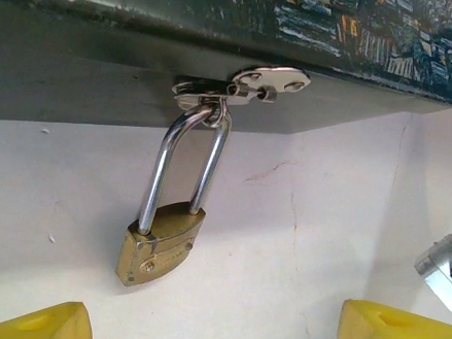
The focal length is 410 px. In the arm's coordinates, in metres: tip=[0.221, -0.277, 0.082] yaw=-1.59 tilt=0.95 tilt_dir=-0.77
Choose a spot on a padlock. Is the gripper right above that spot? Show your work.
Padlock: pixel (160, 239)
Spot straight below the gripper: (86, 293)
Offset right in the picture ≈ 0.012 m
Offset up in the picture ≈ 0.018 m
Picture right, in the arm's axes = (cos(yaw), sin(yaw)) = (cos(-1.59), sin(-1.59)) = (-0.019, -1.000)
Picture up, in the arm's axes = (-sin(yaw), cos(yaw)) = (1.000, -0.019)
Move = offset right · picture right + offset up · picture up = 0.012 · (-0.019, -1.000) + 0.018 · (1.000, -0.019) = (0.018, -0.012) m
Target = tip + move = (0.221, -0.277) + (0.018, -0.012) = (0.239, -0.289) m
Distance to move = √(0.018² + (-0.012)²) = 0.022 m
Lined up (within 0.02 m)? 0.022 ≥ 0.02, so no
